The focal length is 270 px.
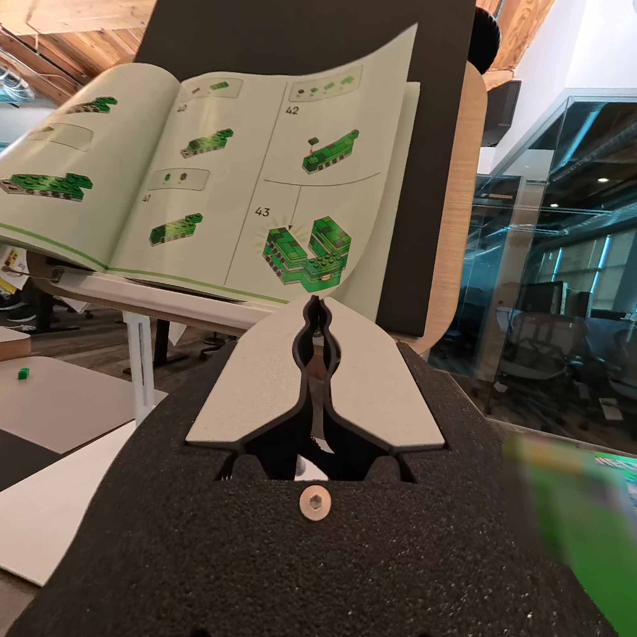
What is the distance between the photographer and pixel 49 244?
154 mm

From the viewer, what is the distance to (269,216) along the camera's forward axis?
0.592 ft

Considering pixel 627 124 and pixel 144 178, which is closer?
pixel 144 178

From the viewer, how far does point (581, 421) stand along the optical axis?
93.06 inches

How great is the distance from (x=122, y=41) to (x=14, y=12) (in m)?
0.954

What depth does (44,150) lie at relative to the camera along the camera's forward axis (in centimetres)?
16.1

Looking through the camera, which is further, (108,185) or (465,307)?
(465,307)

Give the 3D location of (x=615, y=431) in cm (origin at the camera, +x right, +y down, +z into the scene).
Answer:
(251.9, 96.1, 226.6)

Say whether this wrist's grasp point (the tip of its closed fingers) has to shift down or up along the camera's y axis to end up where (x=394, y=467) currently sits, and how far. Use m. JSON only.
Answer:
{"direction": "down", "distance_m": 0.042}

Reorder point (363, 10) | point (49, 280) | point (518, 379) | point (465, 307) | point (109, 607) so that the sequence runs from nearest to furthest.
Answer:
point (109, 607)
point (49, 280)
point (363, 10)
point (518, 379)
point (465, 307)

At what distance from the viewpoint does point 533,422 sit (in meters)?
2.213

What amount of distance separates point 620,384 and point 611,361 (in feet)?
0.806

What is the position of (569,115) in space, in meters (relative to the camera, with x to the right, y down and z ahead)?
(2.110, -1.703, 2.244)

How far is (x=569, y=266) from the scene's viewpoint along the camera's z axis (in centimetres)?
407.3

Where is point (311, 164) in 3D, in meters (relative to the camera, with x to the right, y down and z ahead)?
(-0.005, -0.107, 0.186)

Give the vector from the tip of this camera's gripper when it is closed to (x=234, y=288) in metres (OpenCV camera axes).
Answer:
(-0.053, -0.009, 0.027)

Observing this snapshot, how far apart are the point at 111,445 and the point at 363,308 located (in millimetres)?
280

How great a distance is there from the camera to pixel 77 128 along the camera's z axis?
0.173 meters

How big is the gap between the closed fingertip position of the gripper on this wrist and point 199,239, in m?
0.101

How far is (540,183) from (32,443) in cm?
403.0

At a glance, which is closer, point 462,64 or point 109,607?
point 109,607

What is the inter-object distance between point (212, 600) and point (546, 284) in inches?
192.88

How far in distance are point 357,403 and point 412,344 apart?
3.70 inches

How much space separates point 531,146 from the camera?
2.655m

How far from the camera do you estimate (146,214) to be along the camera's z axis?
7.69 inches

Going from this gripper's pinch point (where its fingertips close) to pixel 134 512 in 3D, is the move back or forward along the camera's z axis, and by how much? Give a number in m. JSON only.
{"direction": "back", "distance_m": 0.092}

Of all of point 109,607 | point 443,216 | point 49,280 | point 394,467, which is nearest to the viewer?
point 109,607
